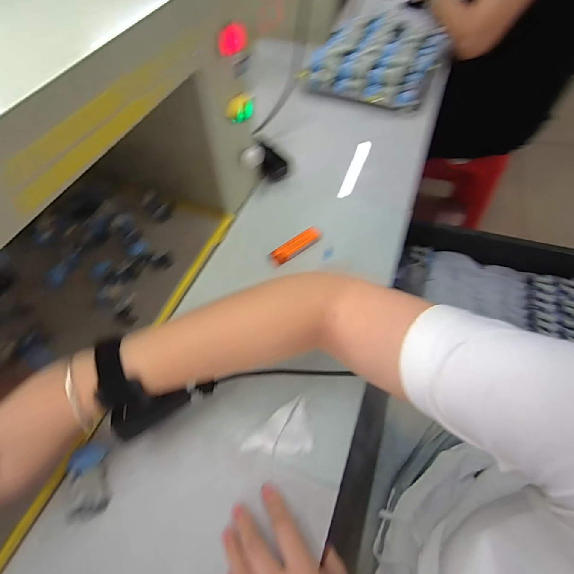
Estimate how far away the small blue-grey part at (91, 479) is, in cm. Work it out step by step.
Edges: (89, 442), (90, 516)
True size ~ 7.3 cm
Size in pixels = sqrt((90 - 89)**2 + (516 - 442)**2) = 74 px
Focal length ~ 340 px
Distance from the camera = focal length * true size / size in pixels = 340 * 7.3 / 74 = 33.5 cm
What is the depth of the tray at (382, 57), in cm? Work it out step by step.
Edges: (310, 57), (443, 57)
True size ~ 29.5 cm
Size in pixels = 443 - 310 = 133 px
Distance from the camera = focal length * true size / size in pixels = 340 * 29.5 / 133 = 75.4 cm
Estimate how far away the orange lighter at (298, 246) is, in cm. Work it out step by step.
Edges: (271, 261), (319, 230)
True size ~ 8.2 cm
Size in pixels = sqrt((319 - 271)**2 + (261 - 230)**2) = 57 px
Distance from the camera = focal length * true size / size in pixels = 340 * 8.2 / 57 = 48.9 cm
